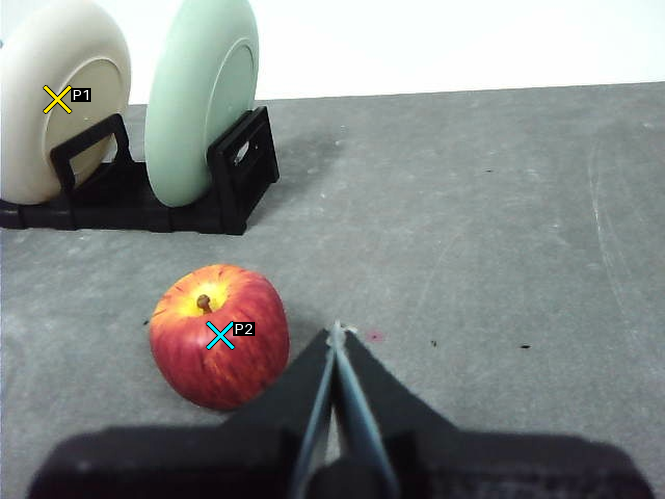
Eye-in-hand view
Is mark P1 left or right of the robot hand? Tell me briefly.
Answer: Looks like left.
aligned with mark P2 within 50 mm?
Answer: no
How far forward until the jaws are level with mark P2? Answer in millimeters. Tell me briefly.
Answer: It's 77 mm.
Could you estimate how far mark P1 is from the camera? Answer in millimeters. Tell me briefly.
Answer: I'd say 385 mm.
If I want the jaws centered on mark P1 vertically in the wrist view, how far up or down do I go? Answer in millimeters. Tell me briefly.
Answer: That's 47 mm up, gripper frame.
